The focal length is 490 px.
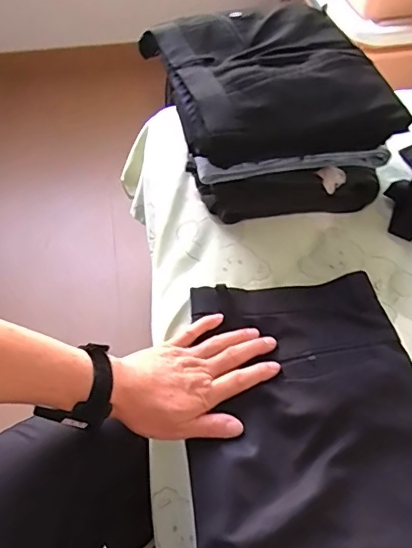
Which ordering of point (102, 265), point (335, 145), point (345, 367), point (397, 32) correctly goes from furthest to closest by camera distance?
point (102, 265)
point (397, 32)
point (335, 145)
point (345, 367)

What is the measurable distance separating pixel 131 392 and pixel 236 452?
0.125m

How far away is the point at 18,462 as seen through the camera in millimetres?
478

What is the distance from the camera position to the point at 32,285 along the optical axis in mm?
1780

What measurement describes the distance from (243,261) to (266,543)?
320 millimetres

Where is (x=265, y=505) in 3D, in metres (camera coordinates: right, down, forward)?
(0.055, 0.215, 0.459)

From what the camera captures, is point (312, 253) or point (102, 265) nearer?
point (312, 253)

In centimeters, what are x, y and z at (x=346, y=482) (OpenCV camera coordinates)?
(13.3, 19.8, 47.0)

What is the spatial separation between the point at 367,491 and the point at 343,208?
1.238 ft

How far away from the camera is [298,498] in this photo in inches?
18.19

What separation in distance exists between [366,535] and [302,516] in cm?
5.7

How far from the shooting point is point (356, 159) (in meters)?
0.673

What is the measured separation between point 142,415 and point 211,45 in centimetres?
48.5

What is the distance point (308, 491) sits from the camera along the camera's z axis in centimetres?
46.6

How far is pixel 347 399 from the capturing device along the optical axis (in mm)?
500

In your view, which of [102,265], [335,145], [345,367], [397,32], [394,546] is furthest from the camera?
[102,265]

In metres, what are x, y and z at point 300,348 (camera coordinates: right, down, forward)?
(0.105, 0.083, 0.550)

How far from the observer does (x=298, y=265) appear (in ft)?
2.102

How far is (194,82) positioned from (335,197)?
0.252 metres

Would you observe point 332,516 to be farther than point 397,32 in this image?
No

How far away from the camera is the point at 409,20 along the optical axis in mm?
1295

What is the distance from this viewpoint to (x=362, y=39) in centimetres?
123.6

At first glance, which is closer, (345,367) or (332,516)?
(332,516)
